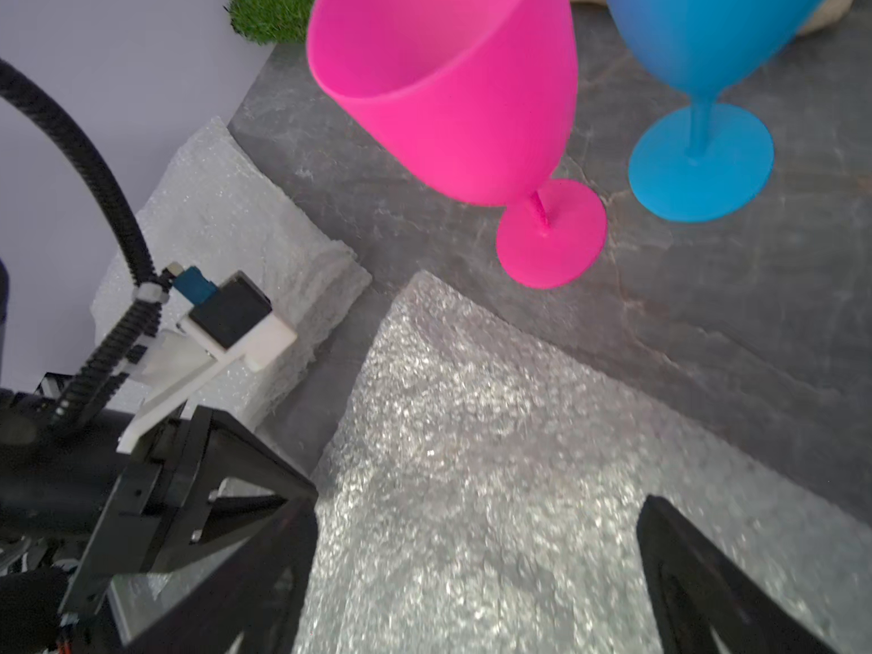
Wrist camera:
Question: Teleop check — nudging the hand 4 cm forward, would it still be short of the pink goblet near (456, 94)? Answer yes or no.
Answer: yes

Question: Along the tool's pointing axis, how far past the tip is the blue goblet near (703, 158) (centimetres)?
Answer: It's 17.5 cm.

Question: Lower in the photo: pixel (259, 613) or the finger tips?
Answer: In the photo, pixel (259, 613) appears lower than the finger tips.

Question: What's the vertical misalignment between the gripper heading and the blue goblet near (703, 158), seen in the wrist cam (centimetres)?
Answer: Shift 6.0 cm up to line up.

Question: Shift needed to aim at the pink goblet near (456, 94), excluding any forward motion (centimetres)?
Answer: 0.6 cm left and 9.0 cm up, then it's aligned.

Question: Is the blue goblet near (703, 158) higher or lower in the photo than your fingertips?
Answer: In the photo, the blue goblet near (703, 158) appears higher than the fingertips.

